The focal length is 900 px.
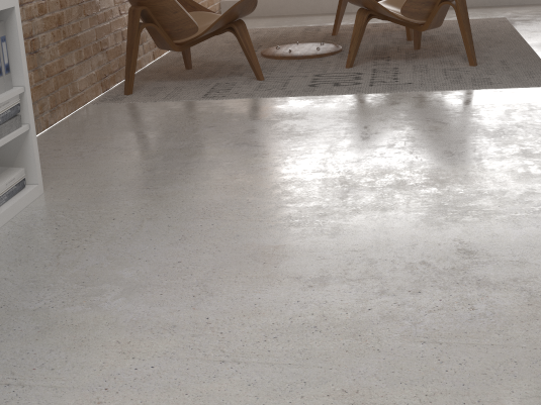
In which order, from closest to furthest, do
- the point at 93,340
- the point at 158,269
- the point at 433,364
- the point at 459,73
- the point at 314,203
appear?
the point at 433,364, the point at 93,340, the point at 158,269, the point at 314,203, the point at 459,73

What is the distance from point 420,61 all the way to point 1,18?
3187mm

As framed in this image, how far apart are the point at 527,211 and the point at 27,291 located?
1.63 metres

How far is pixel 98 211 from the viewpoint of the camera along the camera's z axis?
3.41 m

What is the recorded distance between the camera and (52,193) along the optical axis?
368 centimetres

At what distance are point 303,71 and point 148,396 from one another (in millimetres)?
3958

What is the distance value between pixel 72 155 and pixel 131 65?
4.43 ft

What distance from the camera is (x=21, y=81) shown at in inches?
138

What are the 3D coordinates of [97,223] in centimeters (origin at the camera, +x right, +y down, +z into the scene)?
(-61, 7, 329)

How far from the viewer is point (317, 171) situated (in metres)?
3.68

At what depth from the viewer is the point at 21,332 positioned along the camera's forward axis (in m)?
2.50

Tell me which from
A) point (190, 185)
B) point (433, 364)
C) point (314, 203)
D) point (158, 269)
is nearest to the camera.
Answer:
point (433, 364)

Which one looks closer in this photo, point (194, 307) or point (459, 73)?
point (194, 307)

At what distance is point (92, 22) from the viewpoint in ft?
17.7

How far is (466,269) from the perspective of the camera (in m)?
2.63

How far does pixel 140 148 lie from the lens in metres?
4.24

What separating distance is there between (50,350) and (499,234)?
1.39 meters

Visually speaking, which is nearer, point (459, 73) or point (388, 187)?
point (388, 187)

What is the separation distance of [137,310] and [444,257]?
92 centimetres

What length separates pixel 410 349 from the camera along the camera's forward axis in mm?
2208

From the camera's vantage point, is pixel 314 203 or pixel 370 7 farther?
pixel 370 7

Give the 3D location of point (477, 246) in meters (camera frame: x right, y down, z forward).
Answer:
(0.65, 0.14, 2.78)

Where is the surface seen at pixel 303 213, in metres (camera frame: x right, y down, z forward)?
(0.12, 0.04, 3.20)
